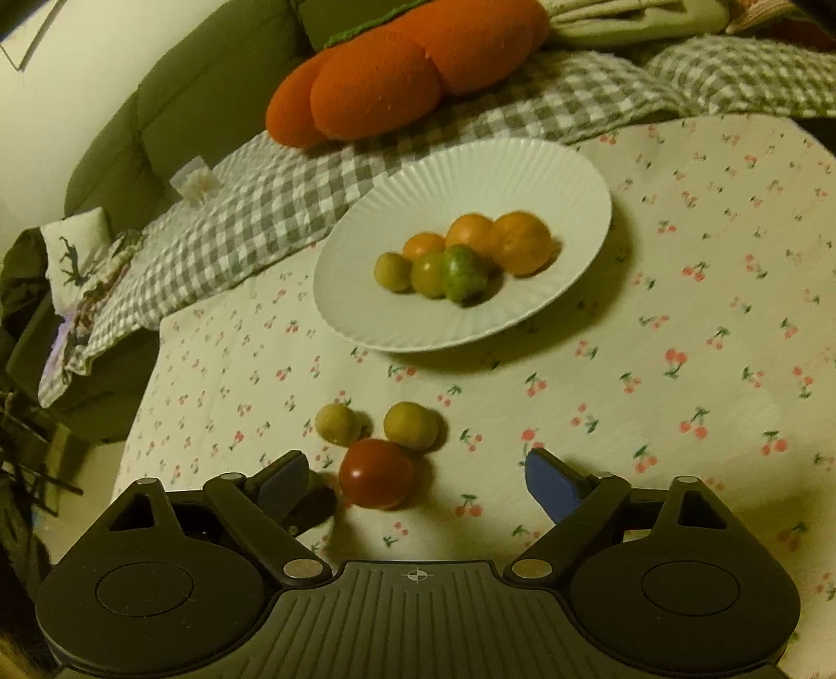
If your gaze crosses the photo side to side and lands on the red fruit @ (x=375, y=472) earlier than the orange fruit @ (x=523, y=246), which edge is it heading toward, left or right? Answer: right
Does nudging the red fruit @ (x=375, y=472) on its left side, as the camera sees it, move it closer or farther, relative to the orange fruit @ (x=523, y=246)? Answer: closer
